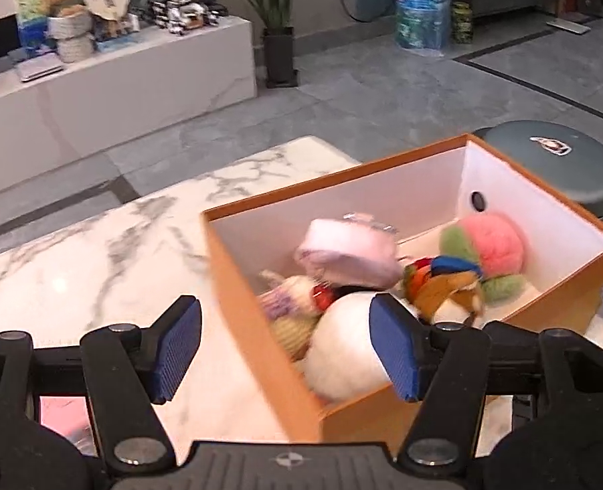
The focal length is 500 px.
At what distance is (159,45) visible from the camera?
148.4 cm

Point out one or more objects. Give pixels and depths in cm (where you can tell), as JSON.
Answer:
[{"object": "marble table", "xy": [19, 276], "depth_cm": 51.3}, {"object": "orange box", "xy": [260, 343]}]

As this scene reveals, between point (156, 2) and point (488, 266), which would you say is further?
point (156, 2)

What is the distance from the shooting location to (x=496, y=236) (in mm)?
450

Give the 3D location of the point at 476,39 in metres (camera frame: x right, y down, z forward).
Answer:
(0.933, -1.059, 2.351)

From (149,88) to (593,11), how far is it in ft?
10.69

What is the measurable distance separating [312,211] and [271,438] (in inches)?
7.94

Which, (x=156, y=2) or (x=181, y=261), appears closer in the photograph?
(x=181, y=261)

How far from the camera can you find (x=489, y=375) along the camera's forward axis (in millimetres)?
94

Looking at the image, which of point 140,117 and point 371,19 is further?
point 371,19

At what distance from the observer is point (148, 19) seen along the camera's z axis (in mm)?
1632

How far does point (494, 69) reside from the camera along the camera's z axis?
2.02 metres

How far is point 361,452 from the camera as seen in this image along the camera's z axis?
6.5 centimetres

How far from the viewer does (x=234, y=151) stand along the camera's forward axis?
1.53 m

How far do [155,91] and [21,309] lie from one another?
125.1 centimetres

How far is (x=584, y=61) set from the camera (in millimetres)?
2155

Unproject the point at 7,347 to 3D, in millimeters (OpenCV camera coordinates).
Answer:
(-59, 22, 86)

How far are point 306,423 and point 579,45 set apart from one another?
288.1 centimetres
